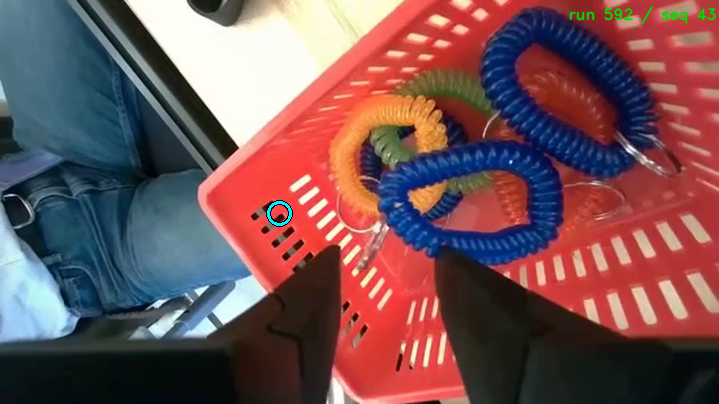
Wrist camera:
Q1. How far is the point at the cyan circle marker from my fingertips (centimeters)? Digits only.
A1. 6.6

